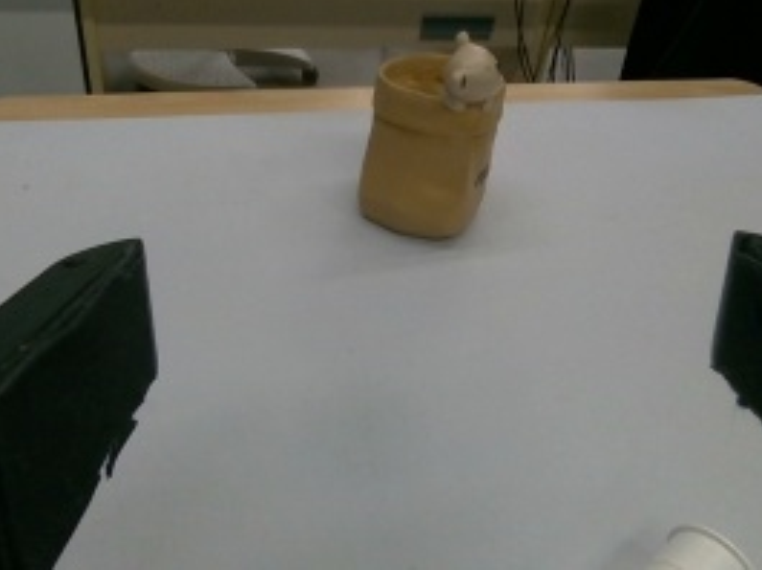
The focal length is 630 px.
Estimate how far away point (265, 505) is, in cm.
20.0
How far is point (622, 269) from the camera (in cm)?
33.5
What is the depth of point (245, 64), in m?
2.08
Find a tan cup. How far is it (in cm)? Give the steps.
Position in the image: (424, 174)
Edges: (371, 132), (489, 158)
Apparent size = √((489 - 371)² + (158 - 132)²) = 121 px
Actual size ≈ 6.3 cm
Depth = focal length × actual size / apparent size = 630 × 6.3 / 121 = 32.8 cm
